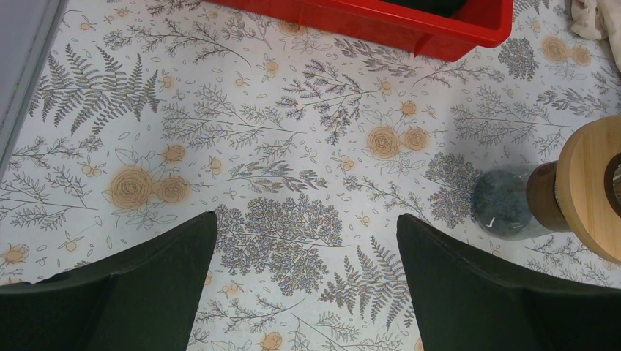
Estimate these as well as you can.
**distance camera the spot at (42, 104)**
approximately 32.3 cm

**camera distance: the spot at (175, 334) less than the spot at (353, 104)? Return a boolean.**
true

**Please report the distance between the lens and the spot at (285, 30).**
approximately 37.4 cm

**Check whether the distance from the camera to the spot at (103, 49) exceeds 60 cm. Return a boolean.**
false

